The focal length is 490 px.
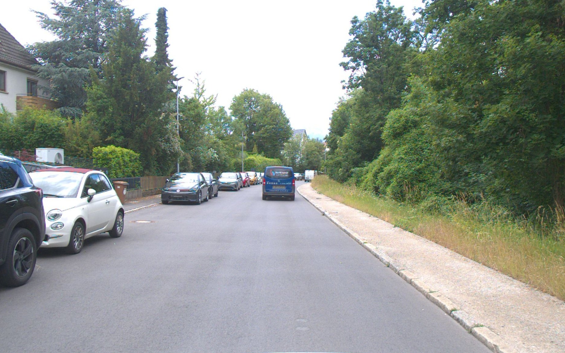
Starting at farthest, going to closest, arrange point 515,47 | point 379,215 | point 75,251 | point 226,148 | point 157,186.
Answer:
point 226,148 → point 157,186 → point 379,215 → point 515,47 → point 75,251

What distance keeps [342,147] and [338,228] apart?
2776cm

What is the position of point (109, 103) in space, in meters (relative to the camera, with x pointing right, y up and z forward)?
(-9.12, 3.64, 25.87)

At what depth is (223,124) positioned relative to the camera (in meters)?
63.0

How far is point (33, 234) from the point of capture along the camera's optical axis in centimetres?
681

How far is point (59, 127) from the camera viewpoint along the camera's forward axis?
2680cm

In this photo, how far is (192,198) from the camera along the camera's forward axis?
2248cm

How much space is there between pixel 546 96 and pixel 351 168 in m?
26.6

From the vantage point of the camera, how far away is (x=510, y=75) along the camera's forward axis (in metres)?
12.6

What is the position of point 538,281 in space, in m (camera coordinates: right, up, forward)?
(3.37, -1.32, 6.48)

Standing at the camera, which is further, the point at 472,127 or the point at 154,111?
the point at 154,111

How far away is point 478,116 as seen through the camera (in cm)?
1449

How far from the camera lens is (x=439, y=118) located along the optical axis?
14.1 metres

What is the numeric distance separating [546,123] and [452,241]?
5918mm

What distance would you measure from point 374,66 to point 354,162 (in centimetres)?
747

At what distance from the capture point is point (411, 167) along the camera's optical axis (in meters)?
24.9

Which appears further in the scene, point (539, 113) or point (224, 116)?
point (224, 116)

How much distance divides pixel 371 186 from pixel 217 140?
27.9 metres

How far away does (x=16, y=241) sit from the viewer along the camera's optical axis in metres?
6.30

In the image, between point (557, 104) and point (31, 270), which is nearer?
point (31, 270)

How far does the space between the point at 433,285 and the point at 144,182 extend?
2147 centimetres

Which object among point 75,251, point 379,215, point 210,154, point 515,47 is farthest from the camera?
point 210,154

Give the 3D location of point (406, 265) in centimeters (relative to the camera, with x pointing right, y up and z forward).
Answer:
(205, -141, 817)
